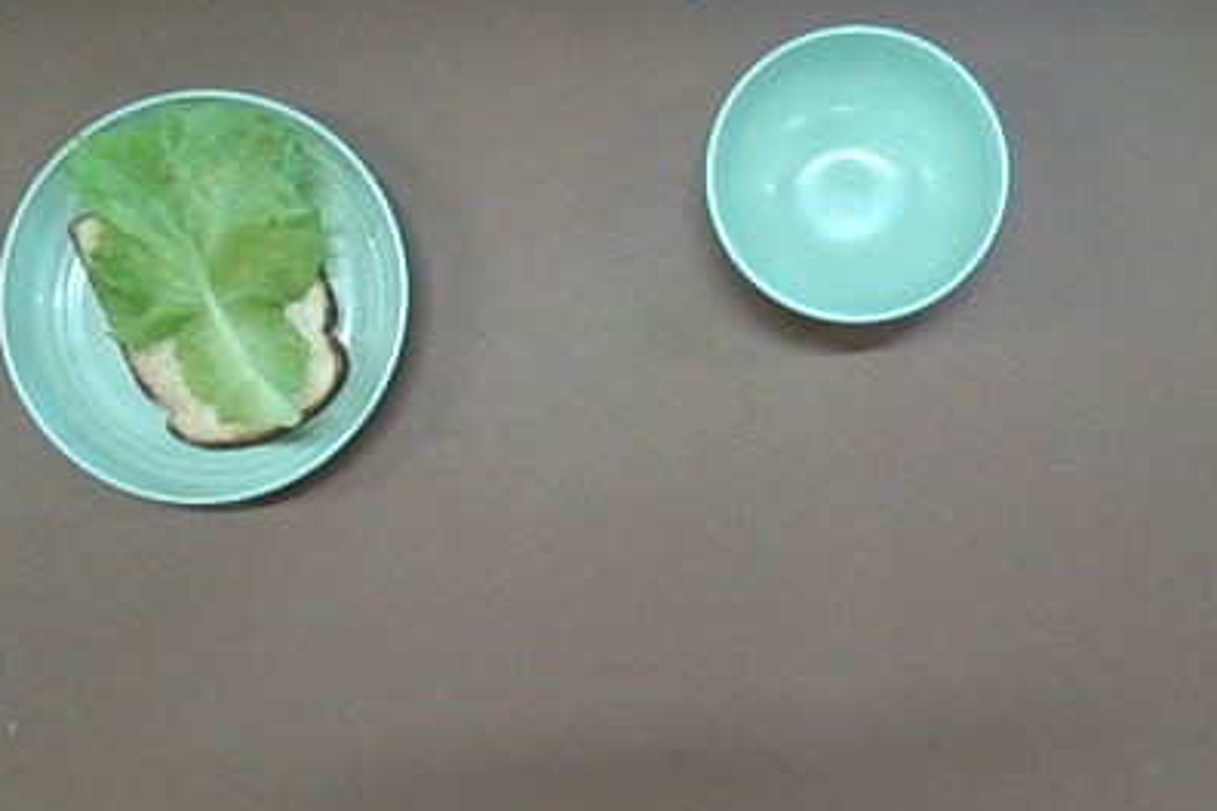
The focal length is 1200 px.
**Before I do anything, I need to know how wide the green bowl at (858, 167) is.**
5.3 inches

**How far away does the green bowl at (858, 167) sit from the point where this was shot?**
22.6 inches

